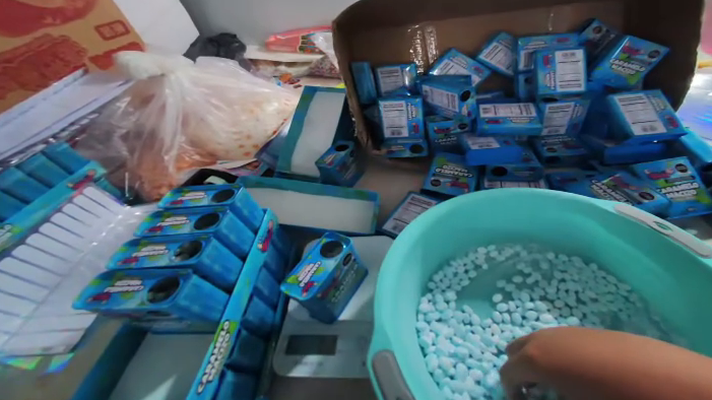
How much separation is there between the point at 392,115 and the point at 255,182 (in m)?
0.266

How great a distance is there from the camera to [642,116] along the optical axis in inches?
15.93

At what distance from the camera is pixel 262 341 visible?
15.52 inches

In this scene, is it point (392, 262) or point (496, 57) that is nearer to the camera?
point (392, 262)

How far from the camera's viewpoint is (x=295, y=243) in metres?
0.477

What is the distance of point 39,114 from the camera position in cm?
49.5

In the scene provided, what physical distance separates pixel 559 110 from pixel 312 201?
0.446 metres

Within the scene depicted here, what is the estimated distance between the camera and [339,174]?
52.9 centimetres

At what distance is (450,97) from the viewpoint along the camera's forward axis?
0.460m

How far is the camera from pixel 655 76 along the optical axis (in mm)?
416

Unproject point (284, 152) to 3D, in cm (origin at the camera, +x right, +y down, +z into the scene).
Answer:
(-13.0, -11.5, 58.6)

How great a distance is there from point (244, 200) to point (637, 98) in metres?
0.571

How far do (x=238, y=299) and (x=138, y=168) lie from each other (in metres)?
0.430

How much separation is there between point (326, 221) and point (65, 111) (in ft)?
1.451

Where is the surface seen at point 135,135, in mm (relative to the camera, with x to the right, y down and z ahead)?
(-391, -155, 590)

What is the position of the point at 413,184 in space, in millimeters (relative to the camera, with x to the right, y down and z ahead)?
(98, -36, 553)

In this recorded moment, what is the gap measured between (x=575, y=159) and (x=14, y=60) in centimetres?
92.3

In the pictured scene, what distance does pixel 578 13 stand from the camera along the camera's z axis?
17.84 inches

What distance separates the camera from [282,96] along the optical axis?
704mm

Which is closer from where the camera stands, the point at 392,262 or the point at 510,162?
the point at 392,262
